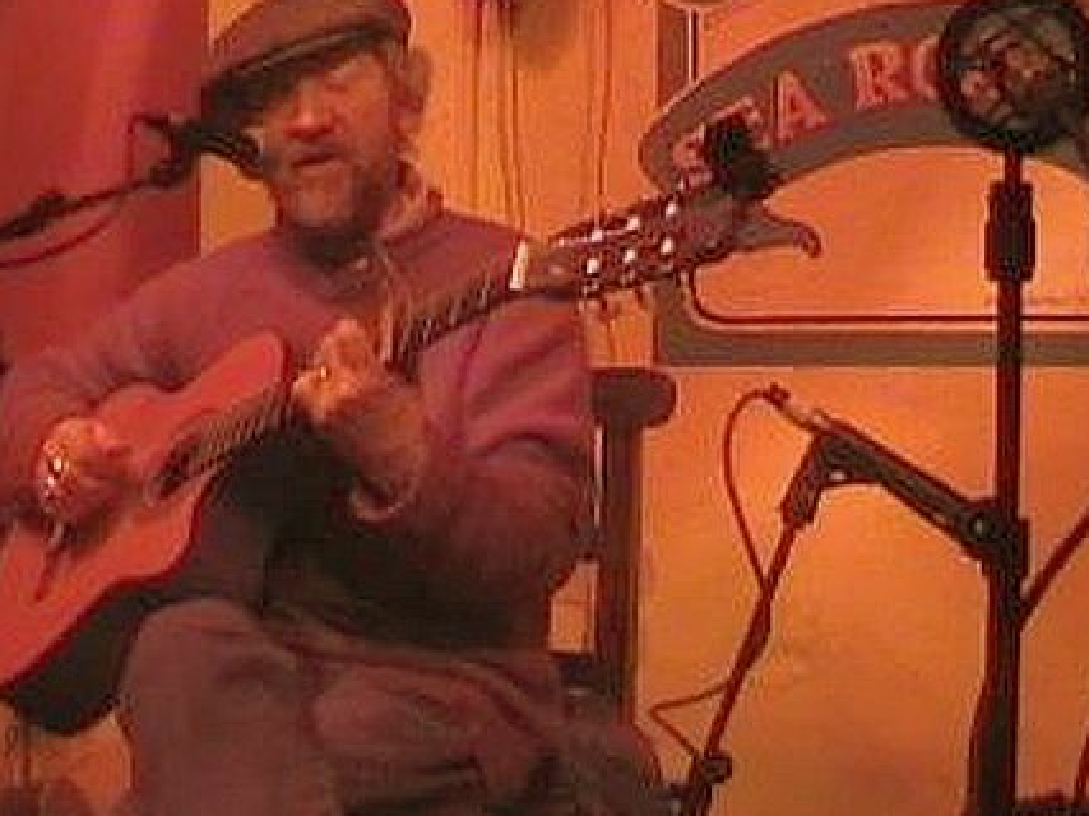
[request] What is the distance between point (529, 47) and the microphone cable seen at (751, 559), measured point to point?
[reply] Approximately 1.9 ft.
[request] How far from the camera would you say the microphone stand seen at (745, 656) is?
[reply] Approximately 10.4 ft.
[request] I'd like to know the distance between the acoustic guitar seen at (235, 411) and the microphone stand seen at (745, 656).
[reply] Approximately 1.9 ft.
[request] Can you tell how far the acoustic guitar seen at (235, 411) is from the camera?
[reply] Approximately 10.4 ft.
